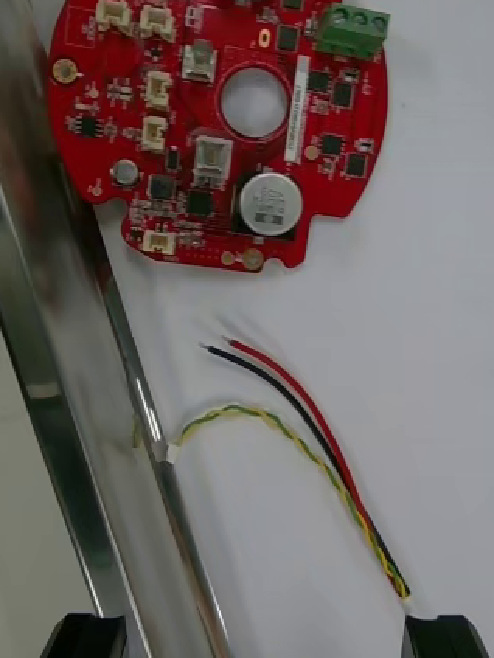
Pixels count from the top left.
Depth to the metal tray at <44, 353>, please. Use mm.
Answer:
Roughly 155 mm.
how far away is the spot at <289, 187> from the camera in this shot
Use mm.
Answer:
It's about 154 mm away.
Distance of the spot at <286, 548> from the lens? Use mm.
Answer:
It's 191 mm away.
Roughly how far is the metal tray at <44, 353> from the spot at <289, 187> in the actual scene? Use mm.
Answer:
My estimate is 74 mm.
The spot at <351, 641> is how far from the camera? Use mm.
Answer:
The depth is 194 mm.
